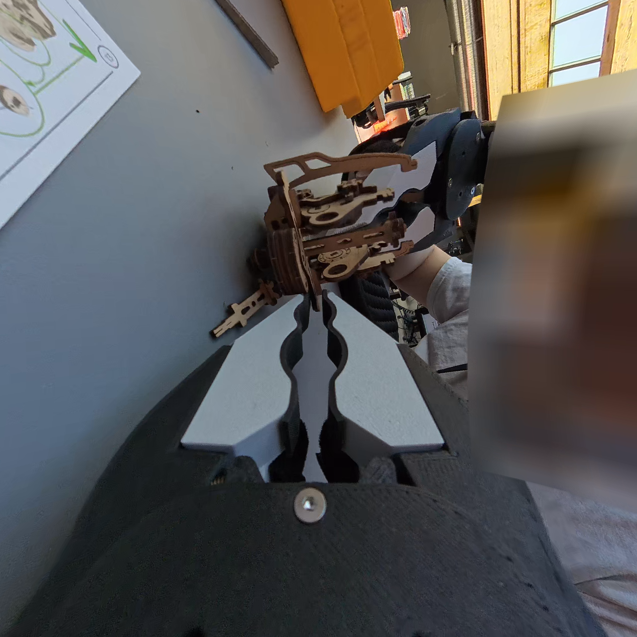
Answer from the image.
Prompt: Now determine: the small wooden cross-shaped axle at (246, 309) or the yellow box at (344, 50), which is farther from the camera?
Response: The yellow box is deeper.

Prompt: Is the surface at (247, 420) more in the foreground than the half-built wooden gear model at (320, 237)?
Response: Yes.

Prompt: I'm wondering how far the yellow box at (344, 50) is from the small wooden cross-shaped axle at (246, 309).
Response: ~346 millimeters

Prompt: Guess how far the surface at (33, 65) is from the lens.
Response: 76 millimeters or so.

